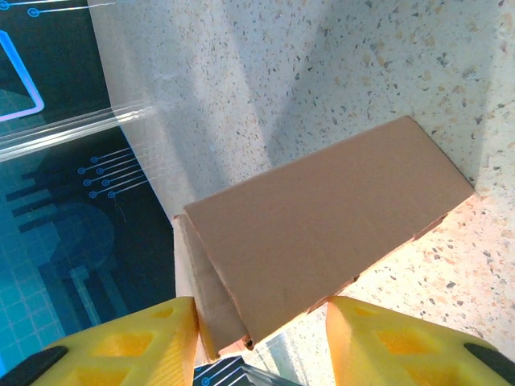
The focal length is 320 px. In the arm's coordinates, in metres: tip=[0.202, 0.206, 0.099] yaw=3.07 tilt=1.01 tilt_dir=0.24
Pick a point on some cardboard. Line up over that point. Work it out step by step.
Cardboard: pixel (279, 240)
Where the gripper would land: (443, 197)
Offset right in the image ≈ -0.005 m
Offset up in the image ≈ 0.021 m (measured in the arm's xy plane; from this camera angle, the point appears below the landing spot)
Image right, in the arm's axes = (cos(yaw), sin(yaw)) = (cos(3.07), sin(3.07)) = (-0.997, 0.072)
Image up, in the arm's axes = (-sin(yaw), cos(yaw)) = (-0.072, -0.997)
Move = offset right × image right + offset up × image up = -0.005 × (-0.997, 0.072) + 0.021 × (-0.072, -0.997) = (0.003, -0.021) m
Target = tip + move = (0.202, 0.206) + (0.003, -0.021) = (0.205, 0.185) m
Distance to move = √(0.003² + (-0.021)²) = 0.021 m
Lined up before moving (within 0.02 m)? 0.021 ≥ 0.02, so no
